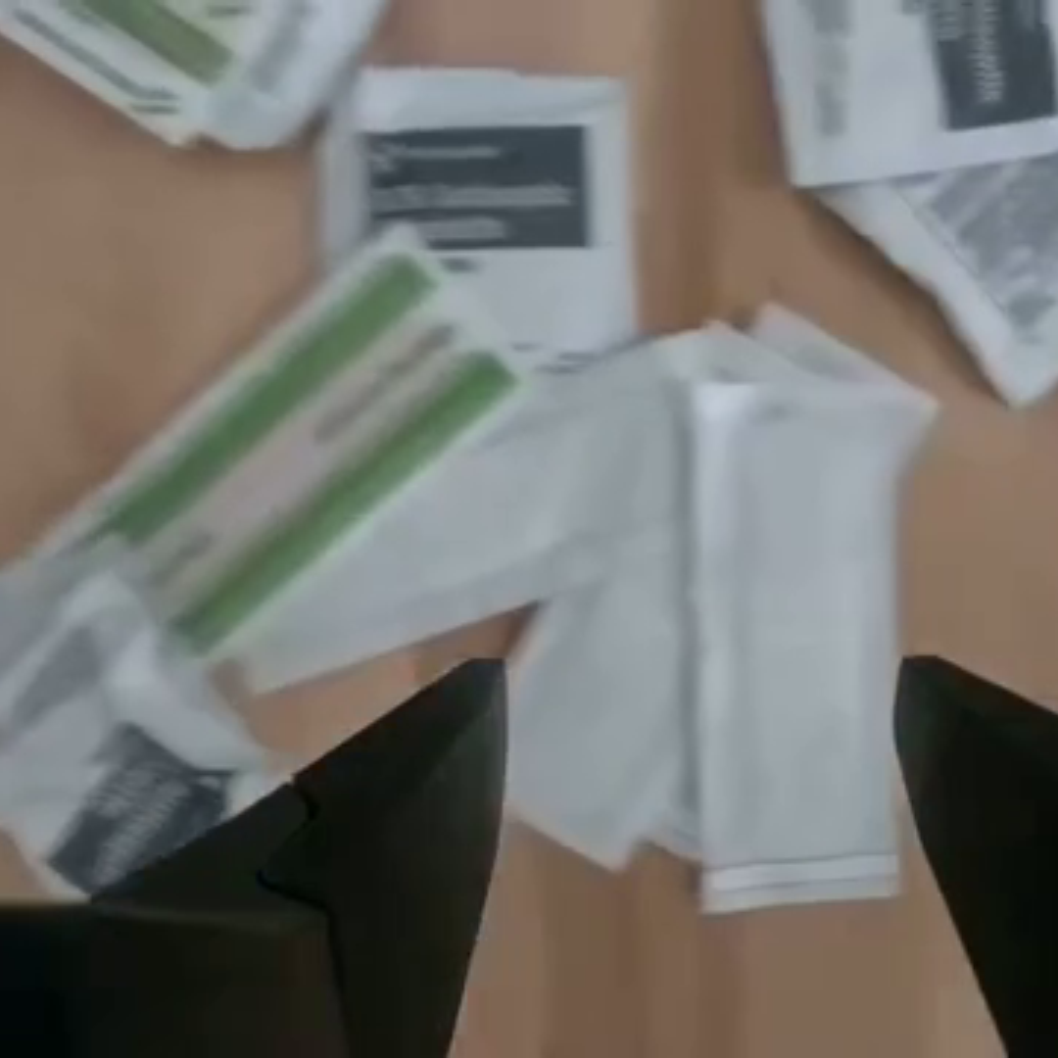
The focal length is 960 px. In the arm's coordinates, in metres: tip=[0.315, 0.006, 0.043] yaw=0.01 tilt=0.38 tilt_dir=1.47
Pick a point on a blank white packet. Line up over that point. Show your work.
Blank white packet: pixel (800, 662)
Going straight down, the gripper lands at: (673, 648)
Error right in the image ≈ 0.022 m
Error up in the image ≈ -0.002 m
Image right, in the arm's axes = (cos(yaw), sin(yaw)) = (cos(0.01), sin(0.01)) = (1.000, 0.010)
Image up, in the arm's axes = (-sin(yaw), cos(yaw)) = (-0.010, 1.000)
Move = error right · image right + error up · image up = 0.022 · (1.000, 0.010) + (-0.002) · (-0.010, 1.000) = (0.022, -0.002) m
Goal = tip + move = (0.315, 0.006) + (0.022, -0.002) = (0.337, 0.004) m
Distance to move = √(0.022² + (-0.002)²) = 0.022 m
Already lined up (within 0.02 m)? 0.022 ≥ 0.02, so no
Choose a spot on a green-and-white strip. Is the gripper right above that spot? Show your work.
Green-and-white strip: pixel (304, 442)
Going straight down, the gripper lands at: (673, 648)
Error right in the image ≈ -0.062 m
Error up in the image ≈ 0.035 m
Image right, in the arm's axes = (cos(yaw), sin(yaw)) = (cos(0.01), sin(0.01)) = (1.000, 0.010)
Image up, in the arm's axes = (-sin(yaw), cos(yaw)) = (-0.010, 1.000)
Move = error right · image right + error up · image up = -0.062 · (1.000, 0.010) + 0.035 · (-0.010, 1.000) = (-0.062, 0.034) m
Goal = tip + move = (0.315, 0.006) + (-0.062, 0.034) = (0.253, 0.040) m
Distance to move = √((-0.062)² + 0.034²) = 0.071 m
Lined up (within 0.02 m)? 0.071 ≥ 0.02, so no
